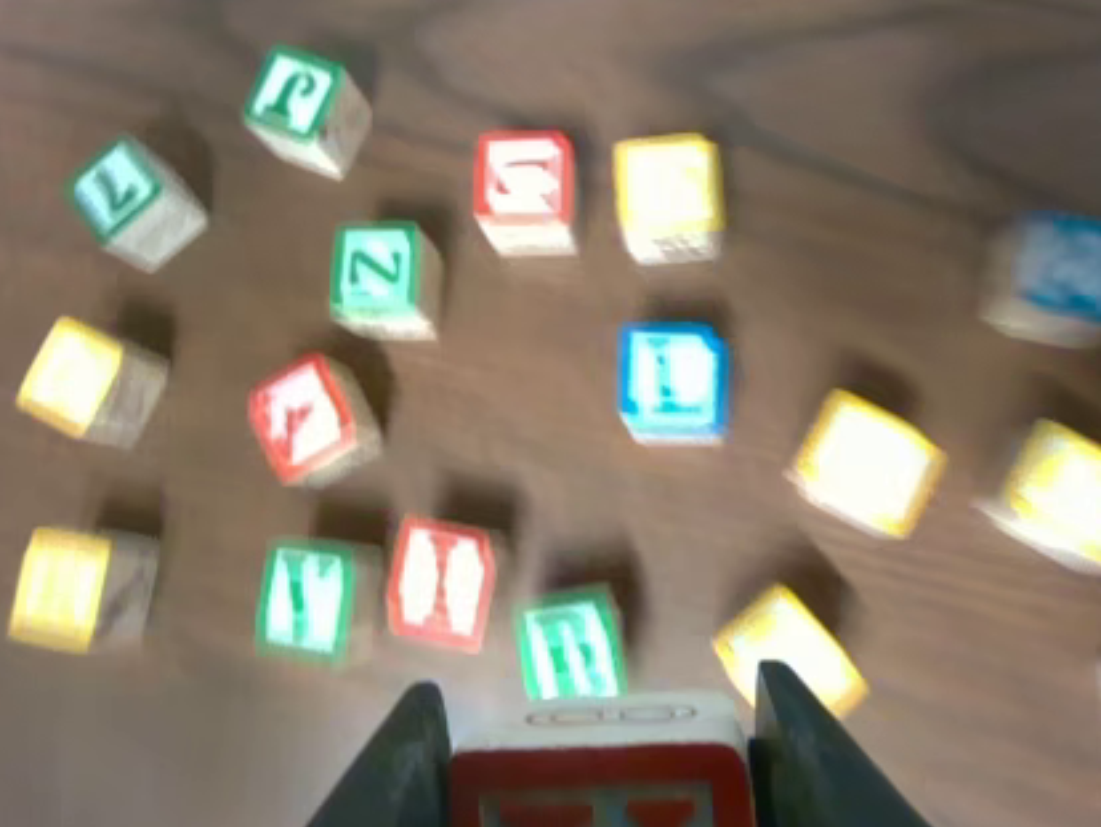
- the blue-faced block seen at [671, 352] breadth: 1.3 inches
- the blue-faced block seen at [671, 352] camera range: 10.7 inches
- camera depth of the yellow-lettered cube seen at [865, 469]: 10.3 inches
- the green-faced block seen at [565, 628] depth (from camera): 10.4 inches
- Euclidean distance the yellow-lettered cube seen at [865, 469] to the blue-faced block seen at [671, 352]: 2.7 inches
